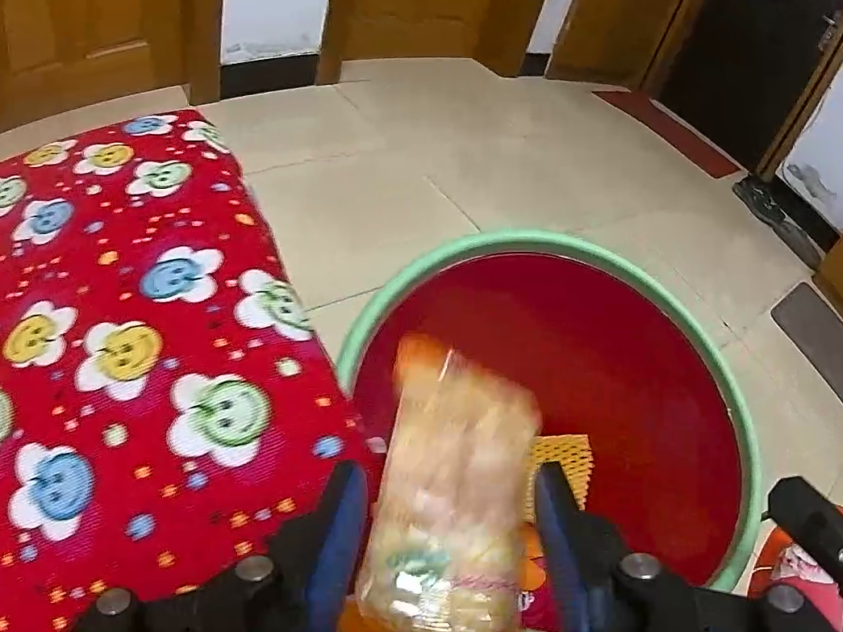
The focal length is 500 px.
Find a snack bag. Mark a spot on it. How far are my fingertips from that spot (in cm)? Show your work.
Where the fingertips would meet: at (455, 476), depth ≈ 13.1 cm
Snack bag: at (442, 561), depth ≈ 9.9 cm
Forward = object depth - fingertip depth = 9.9 - 13.1 = -3.2 cm
Right of the fingertips ≈ -0.3 cm
Down from the fingertips ≈ 1.1 cm
Total distance = sqrt(forward^2 + right^2 + down^2) = sqrt((-3.2)^2 + (-0.3)^2 + 1.1^2) = 3.4 cm
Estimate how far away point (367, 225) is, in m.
1.131
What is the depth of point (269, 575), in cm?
7.0
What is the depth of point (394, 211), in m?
1.183
